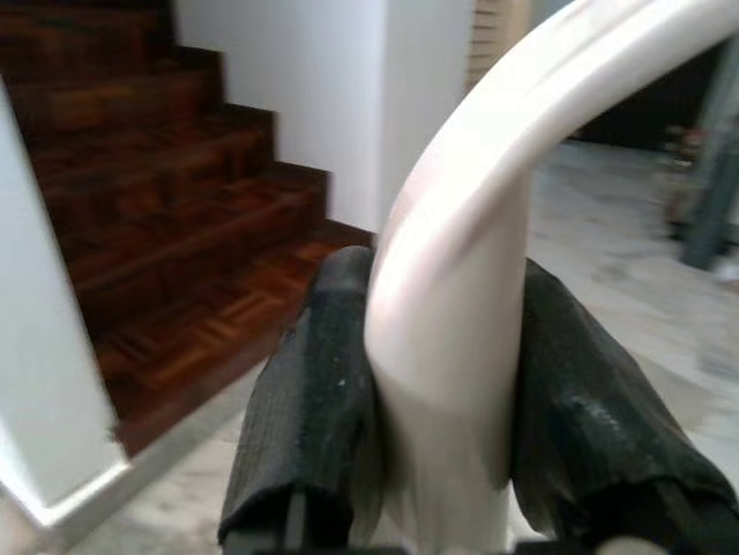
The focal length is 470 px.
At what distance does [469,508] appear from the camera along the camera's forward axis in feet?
0.226

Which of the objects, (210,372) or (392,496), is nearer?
(392,496)

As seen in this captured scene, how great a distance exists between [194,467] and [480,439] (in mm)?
992

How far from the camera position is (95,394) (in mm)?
763

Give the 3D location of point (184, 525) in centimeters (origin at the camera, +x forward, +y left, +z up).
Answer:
(82.3, 32.4, -45.3)

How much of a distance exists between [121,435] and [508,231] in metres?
0.922

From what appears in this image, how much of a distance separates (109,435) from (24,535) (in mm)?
230

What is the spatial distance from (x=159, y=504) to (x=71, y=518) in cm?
13.7

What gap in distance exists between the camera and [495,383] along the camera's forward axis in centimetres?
6.1

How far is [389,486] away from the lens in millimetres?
68

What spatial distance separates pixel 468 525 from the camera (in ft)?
0.232

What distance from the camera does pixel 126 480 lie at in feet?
2.746

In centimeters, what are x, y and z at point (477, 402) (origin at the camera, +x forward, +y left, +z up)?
(6.1, -1.4, -1.7)

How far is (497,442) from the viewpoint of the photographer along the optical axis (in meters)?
0.065

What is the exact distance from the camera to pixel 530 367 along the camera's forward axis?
0.062 m

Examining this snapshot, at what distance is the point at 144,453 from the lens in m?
0.852

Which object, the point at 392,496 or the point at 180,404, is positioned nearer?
the point at 392,496

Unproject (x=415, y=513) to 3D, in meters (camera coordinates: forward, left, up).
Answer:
(0.069, -0.007, -0.036)

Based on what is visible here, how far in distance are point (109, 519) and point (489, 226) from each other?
1.016 meters

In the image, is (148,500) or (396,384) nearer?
(396,384)
